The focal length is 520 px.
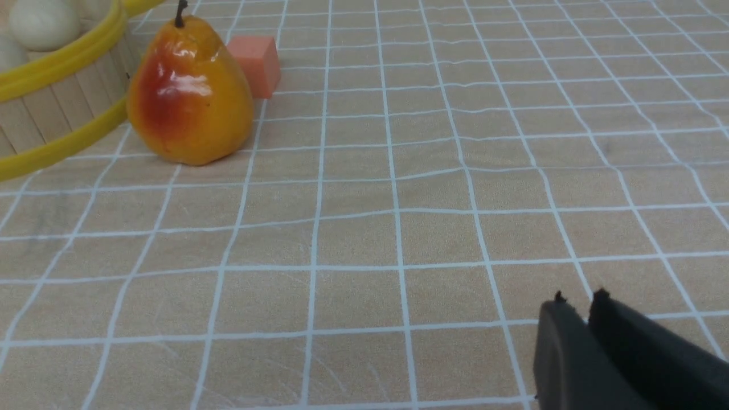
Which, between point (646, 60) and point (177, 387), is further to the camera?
point (646, 60)

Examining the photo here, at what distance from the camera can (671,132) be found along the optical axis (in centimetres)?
37.0

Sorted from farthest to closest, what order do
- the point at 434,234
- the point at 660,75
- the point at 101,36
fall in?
the point at 660,75, the point at 101,36, the point at 434,234

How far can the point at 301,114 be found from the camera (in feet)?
1.324

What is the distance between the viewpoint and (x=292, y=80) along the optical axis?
0.444 metres

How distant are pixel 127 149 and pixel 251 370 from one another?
217 mm

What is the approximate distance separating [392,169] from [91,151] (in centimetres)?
22.0

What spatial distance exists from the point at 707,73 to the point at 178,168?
1.405 ft

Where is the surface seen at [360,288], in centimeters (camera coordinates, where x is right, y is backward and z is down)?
(-0.8, -27.5, 4.0)

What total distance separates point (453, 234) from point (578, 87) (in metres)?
0.203

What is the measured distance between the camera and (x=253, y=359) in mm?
245

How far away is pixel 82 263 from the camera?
0.293 metres

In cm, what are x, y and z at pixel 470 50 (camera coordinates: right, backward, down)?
(8.7, -47.5, -15.0)

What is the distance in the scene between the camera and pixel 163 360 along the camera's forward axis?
0.805ft

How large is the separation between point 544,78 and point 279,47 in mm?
243

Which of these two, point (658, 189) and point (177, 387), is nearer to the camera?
point (177, 387)

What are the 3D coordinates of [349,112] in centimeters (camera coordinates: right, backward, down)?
(-2.0, -40.4, -8.0)

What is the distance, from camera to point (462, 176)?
1.115 feet

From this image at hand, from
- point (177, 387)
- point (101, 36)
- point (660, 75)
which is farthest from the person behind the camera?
point (660, 75)

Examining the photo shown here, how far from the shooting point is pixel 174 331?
0.257 meters

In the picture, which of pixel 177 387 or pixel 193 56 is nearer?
pixel 177 387

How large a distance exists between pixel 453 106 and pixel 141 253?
24.7 centimetres

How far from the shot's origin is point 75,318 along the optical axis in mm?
264
